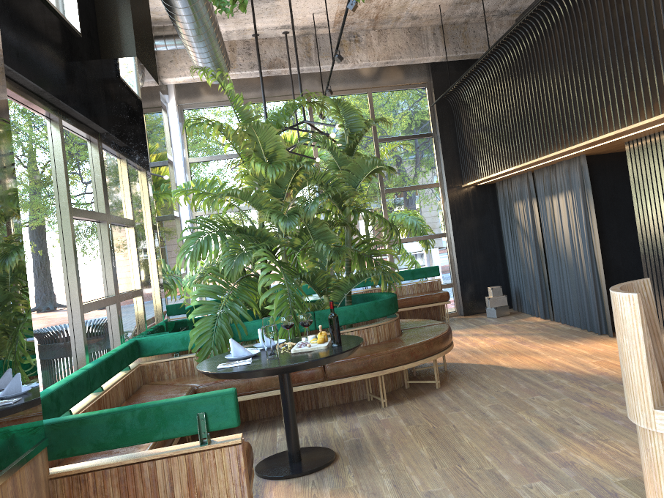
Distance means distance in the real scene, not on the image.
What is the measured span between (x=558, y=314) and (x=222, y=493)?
20.8 ft

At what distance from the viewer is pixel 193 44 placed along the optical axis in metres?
6.39

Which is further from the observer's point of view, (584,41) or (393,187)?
(393,187)

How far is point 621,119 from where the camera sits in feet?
17.1

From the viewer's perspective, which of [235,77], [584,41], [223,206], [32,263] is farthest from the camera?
[223,206]

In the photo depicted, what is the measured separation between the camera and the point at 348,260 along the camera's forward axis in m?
6.73

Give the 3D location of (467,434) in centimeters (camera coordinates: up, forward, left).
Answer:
(-127, 448, -93)

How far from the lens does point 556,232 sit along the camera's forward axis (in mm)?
7958

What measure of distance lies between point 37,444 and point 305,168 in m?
3.62

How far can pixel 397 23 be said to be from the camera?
30.2 ft

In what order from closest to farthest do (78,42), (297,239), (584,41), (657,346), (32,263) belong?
1. (657,346)
2. (32,263)
3. (78,42)
4. (584,41)
5. (297,239)

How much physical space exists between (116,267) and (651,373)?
4.71 m

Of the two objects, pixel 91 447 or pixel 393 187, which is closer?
pixel 91 447

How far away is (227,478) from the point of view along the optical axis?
2942 millimetres

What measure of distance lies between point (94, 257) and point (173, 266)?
109 centimetres

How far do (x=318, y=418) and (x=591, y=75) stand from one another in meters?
3.85

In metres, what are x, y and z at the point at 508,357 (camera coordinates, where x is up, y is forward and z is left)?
(-1.13, 6.71, -1.84)

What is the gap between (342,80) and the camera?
1014 cm

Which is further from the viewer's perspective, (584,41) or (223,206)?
(223,206)

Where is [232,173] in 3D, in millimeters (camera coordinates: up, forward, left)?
(1166, 10126, 1514)

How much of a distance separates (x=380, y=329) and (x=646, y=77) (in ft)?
10.3

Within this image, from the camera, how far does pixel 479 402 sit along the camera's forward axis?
17.1 ft

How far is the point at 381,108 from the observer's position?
10.3 meters
